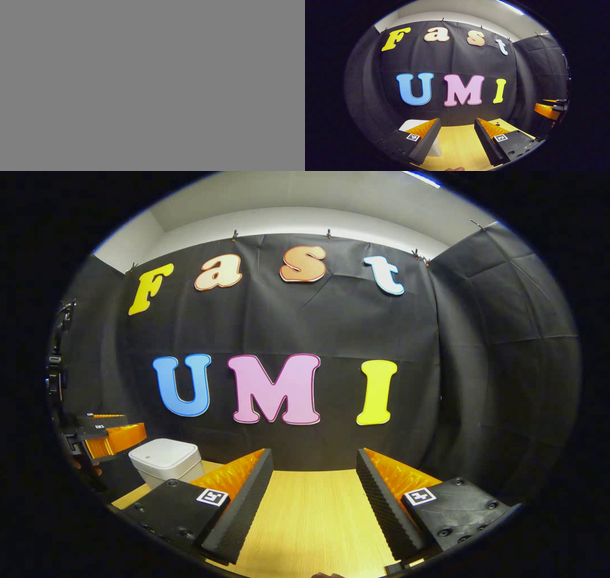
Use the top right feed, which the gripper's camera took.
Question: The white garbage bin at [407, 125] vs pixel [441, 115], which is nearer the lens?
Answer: The white garbage bin at [407, 125]

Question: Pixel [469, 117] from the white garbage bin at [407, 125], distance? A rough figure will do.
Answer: Approximately 602 mm

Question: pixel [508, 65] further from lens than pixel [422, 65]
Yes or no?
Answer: Yes

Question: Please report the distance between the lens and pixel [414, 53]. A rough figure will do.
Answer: Approximately 529 mm

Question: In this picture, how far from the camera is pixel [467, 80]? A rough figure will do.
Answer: Approximately 657 mm

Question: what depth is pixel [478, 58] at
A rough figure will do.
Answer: Approximately 654 mm

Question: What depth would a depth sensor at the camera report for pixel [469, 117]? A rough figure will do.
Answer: Approximately 745 mm

